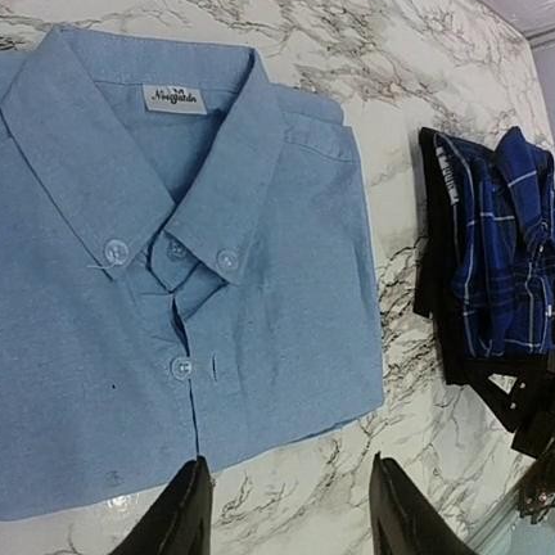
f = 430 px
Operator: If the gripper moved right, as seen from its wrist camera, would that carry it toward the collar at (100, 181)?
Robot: no
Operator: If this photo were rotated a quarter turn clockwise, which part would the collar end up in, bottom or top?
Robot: top
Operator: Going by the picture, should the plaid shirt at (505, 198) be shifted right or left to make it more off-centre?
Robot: right
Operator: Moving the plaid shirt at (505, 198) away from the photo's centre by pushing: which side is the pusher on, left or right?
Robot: left
